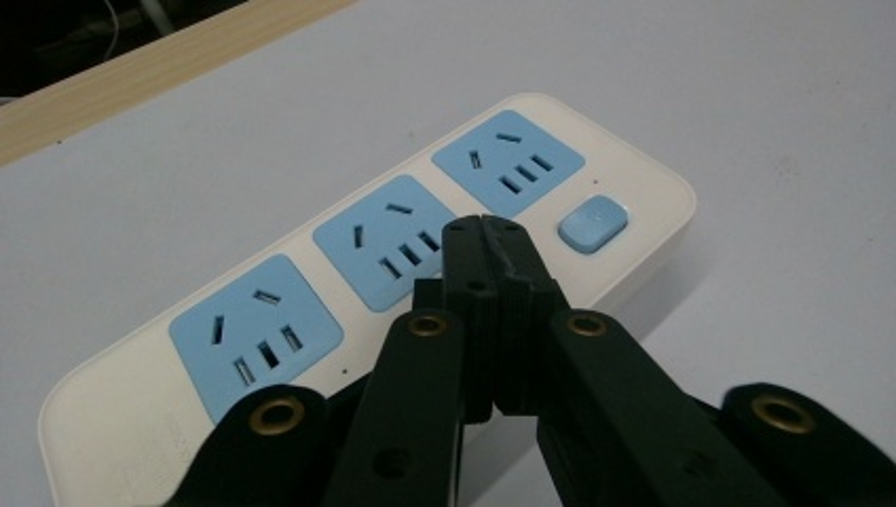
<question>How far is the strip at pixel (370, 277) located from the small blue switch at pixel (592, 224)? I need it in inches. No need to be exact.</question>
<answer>2</answer>
